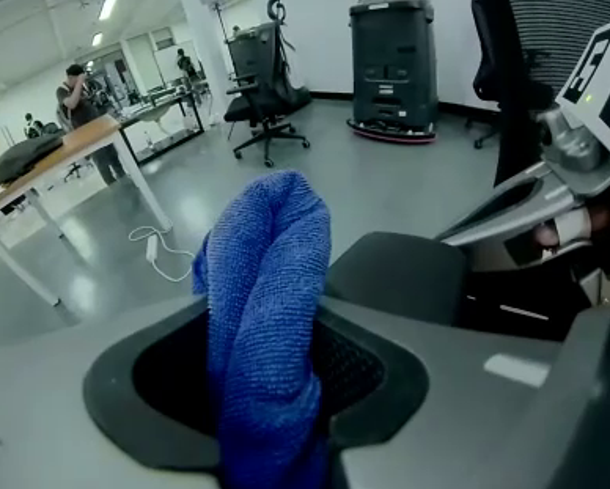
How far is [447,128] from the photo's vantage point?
180.3cm

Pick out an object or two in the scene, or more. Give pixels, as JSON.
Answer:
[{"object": "cloth", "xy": [272, 272]}]

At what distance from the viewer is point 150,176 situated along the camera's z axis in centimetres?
197.4

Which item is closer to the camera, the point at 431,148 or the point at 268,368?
the point at 268,368

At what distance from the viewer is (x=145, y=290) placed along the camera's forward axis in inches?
44.06

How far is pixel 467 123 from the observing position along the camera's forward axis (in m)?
1.731

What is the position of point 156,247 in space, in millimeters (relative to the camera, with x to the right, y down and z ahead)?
(-898, 57, 1291)

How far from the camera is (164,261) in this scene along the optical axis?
1.230 metres

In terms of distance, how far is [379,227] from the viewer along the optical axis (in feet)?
4.156

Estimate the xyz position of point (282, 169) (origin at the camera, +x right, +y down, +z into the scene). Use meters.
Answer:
(-0.162, -0.567, 1.724)

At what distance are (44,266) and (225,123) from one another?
257.4 cm

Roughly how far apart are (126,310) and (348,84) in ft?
9.652

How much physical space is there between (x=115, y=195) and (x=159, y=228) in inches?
39.10

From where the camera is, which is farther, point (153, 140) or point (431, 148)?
point (153, 140)

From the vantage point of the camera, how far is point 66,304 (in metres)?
1.042

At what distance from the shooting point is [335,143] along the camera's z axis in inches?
74.40

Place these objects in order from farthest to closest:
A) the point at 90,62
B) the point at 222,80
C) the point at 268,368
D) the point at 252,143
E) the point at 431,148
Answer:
the point at 90,62, the point at 222,80, the point at 252,143, the point at 431,148, the point at 268,368

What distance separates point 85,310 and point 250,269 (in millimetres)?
1572
